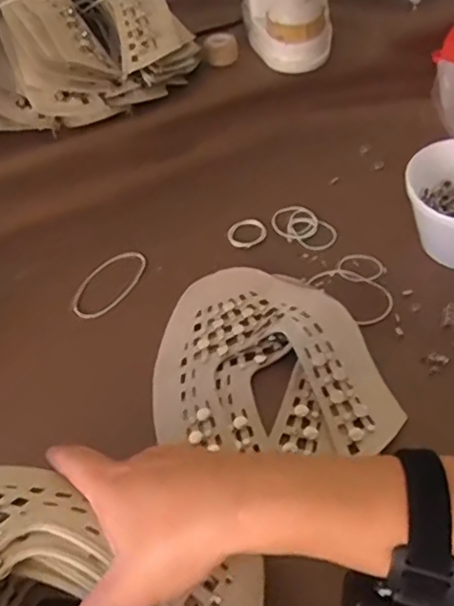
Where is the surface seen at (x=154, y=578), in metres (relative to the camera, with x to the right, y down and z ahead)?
(-0.036, 0.140, 0.330)

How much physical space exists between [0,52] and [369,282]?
0.475 m

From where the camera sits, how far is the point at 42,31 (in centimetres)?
65.7

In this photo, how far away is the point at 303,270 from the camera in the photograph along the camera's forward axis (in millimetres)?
629

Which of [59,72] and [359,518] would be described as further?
[59,72]

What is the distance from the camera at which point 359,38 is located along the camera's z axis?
804mm

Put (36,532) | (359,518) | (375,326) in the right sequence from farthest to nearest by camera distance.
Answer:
(375,326) → (36,532) → (359,518)

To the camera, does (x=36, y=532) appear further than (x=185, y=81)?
No

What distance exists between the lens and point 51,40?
0.653 m

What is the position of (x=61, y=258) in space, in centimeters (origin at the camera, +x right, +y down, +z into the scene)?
(-17.5, -4.8, 66.7)

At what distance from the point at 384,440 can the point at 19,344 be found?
0.377 meters

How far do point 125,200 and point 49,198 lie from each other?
87 mm

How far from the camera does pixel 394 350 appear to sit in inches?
21.25

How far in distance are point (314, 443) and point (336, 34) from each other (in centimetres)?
56.6

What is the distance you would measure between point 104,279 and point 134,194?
10.6 centimetres

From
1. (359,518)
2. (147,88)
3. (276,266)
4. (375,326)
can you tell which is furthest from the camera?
(147,88)

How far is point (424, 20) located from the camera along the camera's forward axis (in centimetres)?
83.5

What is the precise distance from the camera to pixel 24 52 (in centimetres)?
66.3

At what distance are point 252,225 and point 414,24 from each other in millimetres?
412

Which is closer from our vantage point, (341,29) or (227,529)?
(227,529)

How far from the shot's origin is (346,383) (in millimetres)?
517

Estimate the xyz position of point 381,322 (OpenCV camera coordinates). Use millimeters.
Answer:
(141, 17, 559)

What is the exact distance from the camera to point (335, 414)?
507 mm
